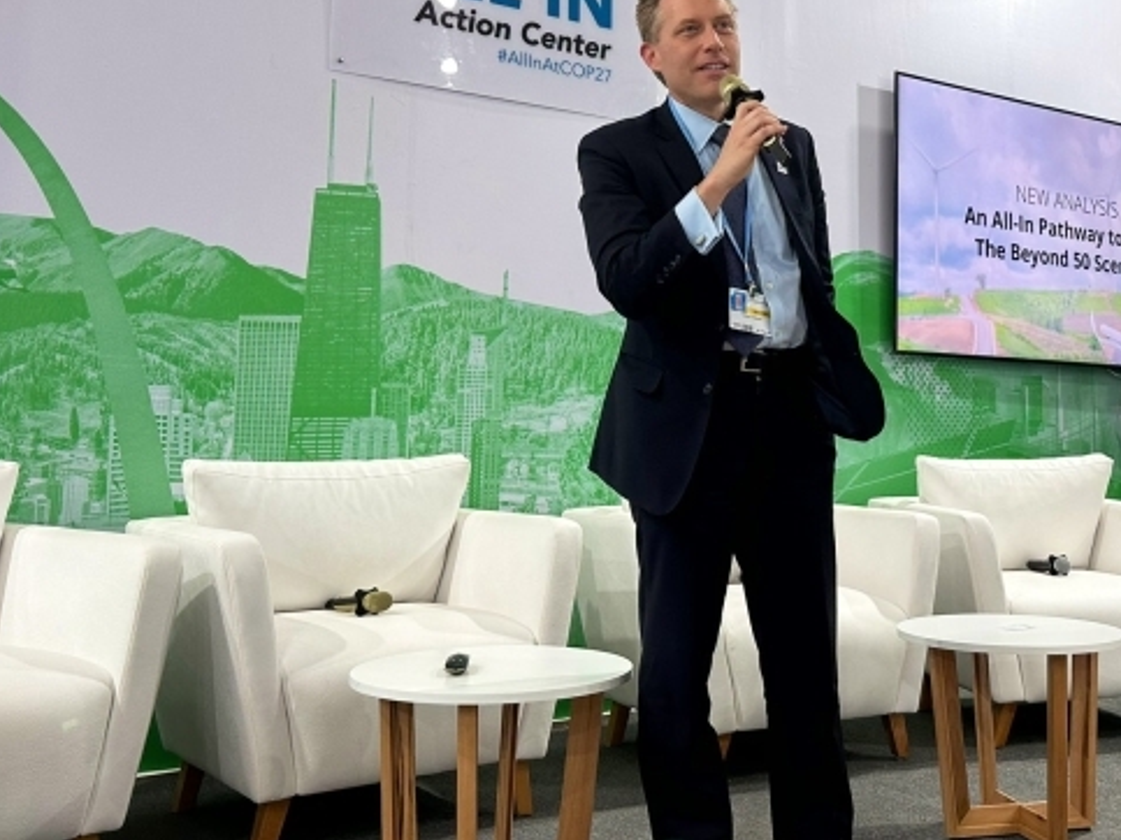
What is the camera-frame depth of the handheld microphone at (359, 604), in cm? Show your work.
Opposite edges: (325, 603), (393, 601)
Real size across the view: about 15.7 cm
Size in the image = sqrt((393 - 325)^2 + (603 - 601)^2) = 68 px
Focal length: about 1340 px
Depth = focal length * real size / size in the image = 1340 * 15.7 / 68 = 309.4 cm
